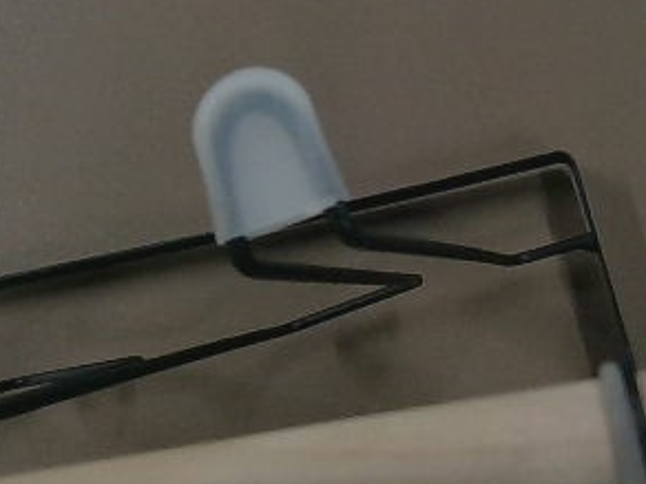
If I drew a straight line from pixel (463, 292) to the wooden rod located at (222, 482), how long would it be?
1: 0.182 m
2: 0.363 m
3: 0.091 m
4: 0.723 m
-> 1
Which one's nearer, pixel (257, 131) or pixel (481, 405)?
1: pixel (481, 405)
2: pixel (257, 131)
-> 1
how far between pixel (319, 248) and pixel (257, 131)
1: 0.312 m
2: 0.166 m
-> 2
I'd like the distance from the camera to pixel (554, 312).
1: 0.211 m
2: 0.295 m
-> 2
